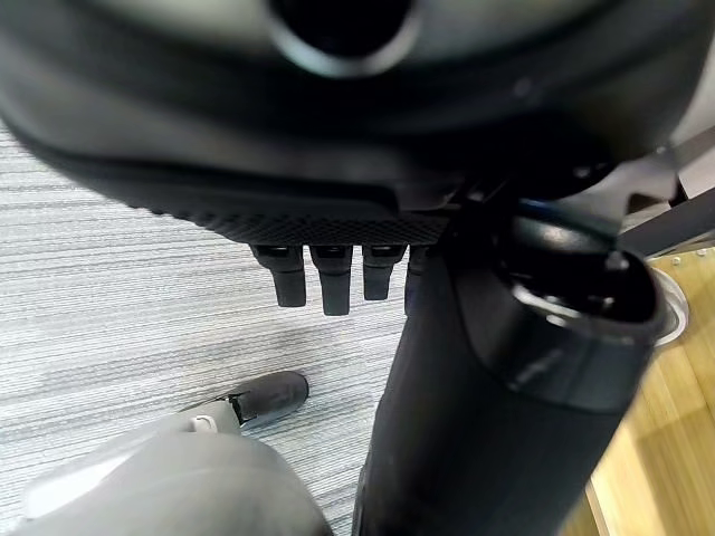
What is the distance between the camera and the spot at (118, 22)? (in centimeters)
4.0 cm.
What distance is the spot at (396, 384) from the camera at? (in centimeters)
7.5 cm.
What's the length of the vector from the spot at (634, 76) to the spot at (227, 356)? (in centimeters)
57.1 cm.
